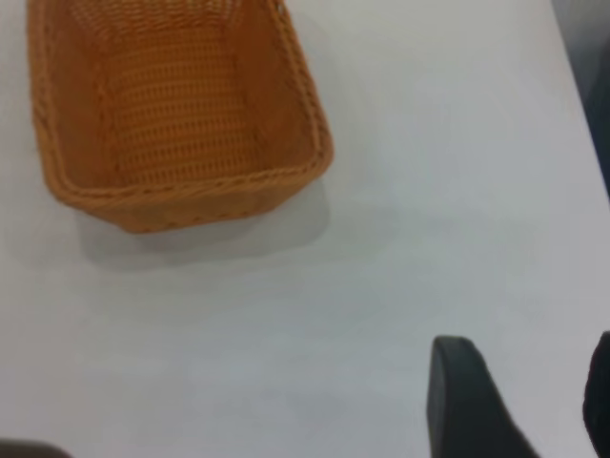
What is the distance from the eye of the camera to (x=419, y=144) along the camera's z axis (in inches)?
21.04

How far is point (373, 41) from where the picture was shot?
0.60 metres

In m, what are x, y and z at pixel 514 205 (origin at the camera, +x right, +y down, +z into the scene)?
(0.187, -0.025, 0.509)

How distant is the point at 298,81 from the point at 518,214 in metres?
0.22

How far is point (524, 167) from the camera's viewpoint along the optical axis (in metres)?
0.53

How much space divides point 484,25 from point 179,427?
506 millimetres

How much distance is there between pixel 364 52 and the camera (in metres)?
0.59

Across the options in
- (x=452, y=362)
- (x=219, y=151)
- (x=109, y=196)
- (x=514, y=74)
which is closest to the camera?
(x=452, y=362)

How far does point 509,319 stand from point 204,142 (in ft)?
0.96

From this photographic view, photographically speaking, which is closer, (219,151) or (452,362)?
(452,362)

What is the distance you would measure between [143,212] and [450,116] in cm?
31.0

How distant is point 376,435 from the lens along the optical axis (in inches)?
15.82

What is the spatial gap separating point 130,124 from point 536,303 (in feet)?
1.22

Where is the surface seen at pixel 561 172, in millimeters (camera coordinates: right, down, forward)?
(239, -56, 533)

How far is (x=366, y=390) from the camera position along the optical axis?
0.42m

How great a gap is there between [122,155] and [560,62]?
0.45 m

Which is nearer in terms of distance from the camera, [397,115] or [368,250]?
[368,250]

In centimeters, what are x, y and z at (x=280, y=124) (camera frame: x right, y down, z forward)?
(-1.6, -9.0, 47.5)

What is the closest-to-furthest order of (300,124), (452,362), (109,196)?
(452,362), (109,196), (300,124)

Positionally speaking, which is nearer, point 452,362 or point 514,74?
point 452,362

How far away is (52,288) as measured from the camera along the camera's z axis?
0.43 meters

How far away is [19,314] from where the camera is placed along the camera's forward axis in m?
0.42

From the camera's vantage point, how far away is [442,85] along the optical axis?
57.5 cm
